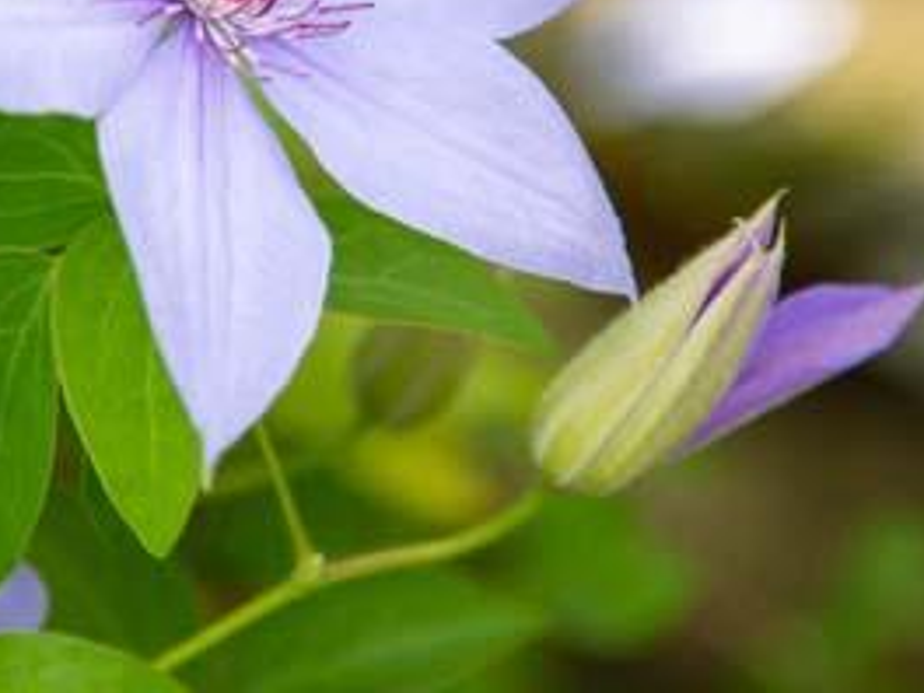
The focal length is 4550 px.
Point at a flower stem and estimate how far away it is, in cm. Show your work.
Location: (351, 572)
Opposite edges: (155, 659), (540, 502)
Apparent size = sqrt((540 - 155)**2 + (659 - 502)**2) = 416 px
True size ~ 5.8 cm
Distance from the camera = focal length * true size / apparent size = 4550 * 5.8 / 416 = 63.4 cm
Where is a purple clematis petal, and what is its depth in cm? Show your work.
Location: (215, 236)
Opposite edges: (173, 36), (253, 421)
Apparent size = sqrt((253 - 173)**2 + (421 - 36)**2) = 393 px
True size ~ 4.8 cm
Distance from the camera = focal length * true size / apparent size = 4550 * 4.8 / 393 = 55.6 cm
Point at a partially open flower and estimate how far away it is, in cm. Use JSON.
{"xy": [708, 358], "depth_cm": 60.5}
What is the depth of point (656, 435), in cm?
61.7
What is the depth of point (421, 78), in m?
0.588
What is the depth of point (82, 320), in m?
0.564
